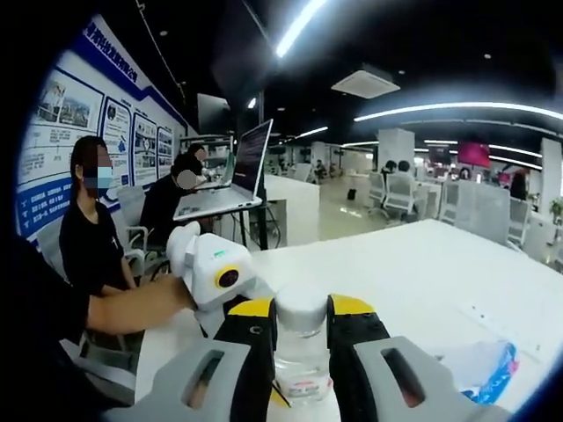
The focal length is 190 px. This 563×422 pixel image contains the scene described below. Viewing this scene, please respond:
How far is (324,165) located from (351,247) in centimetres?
495.6

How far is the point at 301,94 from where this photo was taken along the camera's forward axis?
139.02 inches

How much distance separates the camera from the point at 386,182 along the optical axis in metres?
2.769

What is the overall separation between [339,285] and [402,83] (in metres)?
3.630

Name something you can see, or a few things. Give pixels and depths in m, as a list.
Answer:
- raised laptop [233, 181]: 0.771 m

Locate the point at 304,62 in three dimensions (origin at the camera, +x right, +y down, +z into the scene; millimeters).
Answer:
(75, -2405, 2265)

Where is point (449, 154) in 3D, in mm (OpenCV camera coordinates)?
(2597, -1038, 2374)

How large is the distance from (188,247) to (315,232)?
2056 millimetres

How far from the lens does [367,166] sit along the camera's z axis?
5.018m

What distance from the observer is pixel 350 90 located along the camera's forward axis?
112.74 inches

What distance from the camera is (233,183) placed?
0.756 metres

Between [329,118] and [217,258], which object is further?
[329,118]

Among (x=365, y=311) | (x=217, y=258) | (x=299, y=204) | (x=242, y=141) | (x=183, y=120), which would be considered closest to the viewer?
(x=365, y=311)

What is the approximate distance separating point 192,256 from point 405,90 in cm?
399.4

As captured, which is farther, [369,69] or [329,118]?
[329,118]

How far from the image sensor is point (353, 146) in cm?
506.1

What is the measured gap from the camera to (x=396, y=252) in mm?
521

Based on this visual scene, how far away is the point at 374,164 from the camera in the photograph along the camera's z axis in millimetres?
4944
